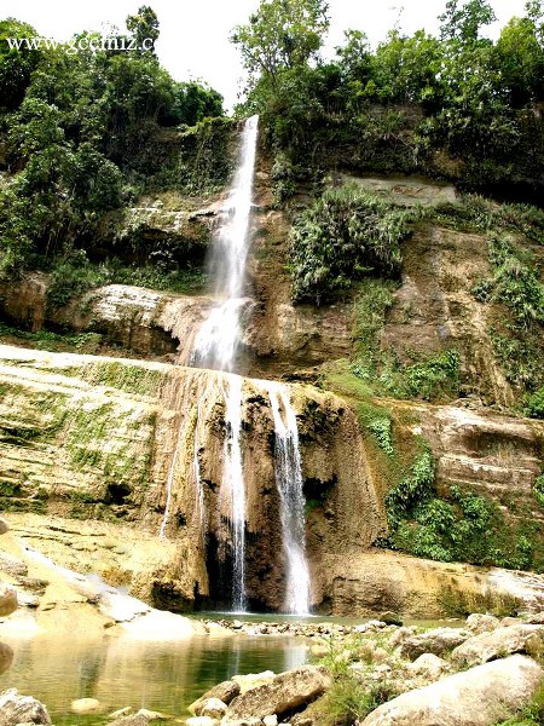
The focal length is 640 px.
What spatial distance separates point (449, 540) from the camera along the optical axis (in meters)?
18.6

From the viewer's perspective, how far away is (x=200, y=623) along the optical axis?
1105cm

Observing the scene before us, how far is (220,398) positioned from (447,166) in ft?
69.9

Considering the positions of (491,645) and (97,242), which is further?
(97,242)

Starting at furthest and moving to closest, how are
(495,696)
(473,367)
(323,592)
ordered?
(473,367)
(323,592)
(495,696)

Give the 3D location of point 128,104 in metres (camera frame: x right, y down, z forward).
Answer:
(-7.62, -13.73, 34.19)

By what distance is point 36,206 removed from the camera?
28.0m

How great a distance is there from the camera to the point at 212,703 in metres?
5.54

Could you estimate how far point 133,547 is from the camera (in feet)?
44.1

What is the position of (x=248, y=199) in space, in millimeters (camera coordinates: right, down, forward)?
(-1158, -8049, 31578)

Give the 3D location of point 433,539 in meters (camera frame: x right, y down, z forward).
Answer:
(4.64, 5.05, 18.47)

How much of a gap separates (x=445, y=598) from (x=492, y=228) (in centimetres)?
2022

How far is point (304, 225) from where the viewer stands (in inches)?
1166

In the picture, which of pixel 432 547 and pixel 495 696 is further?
pixel 432 547

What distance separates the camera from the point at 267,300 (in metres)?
28.4

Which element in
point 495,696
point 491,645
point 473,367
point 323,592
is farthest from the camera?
point 473,367

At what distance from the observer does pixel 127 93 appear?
1358 inches

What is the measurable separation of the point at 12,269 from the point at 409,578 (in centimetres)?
2027

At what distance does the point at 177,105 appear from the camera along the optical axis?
120 feet

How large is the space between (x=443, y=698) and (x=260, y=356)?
882 inches

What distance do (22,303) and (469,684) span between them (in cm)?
2633

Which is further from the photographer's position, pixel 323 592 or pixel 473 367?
pixel 473 367

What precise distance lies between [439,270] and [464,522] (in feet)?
43.5
